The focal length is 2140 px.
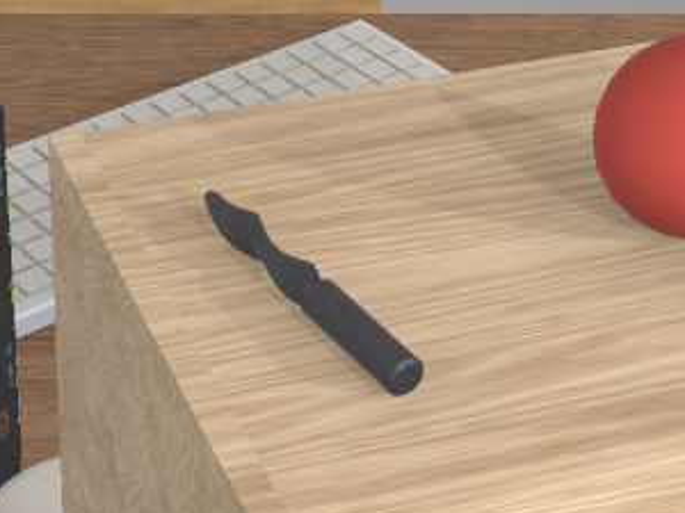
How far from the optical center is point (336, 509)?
539mm

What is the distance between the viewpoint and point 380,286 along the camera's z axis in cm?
62.2

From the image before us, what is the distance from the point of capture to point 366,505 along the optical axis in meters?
0.541

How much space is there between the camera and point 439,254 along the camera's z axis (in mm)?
637

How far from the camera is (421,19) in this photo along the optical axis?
1.277 m

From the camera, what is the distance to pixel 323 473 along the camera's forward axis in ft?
1.808

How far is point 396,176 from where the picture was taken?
0.672 meters

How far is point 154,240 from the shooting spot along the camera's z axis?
2.087 ft
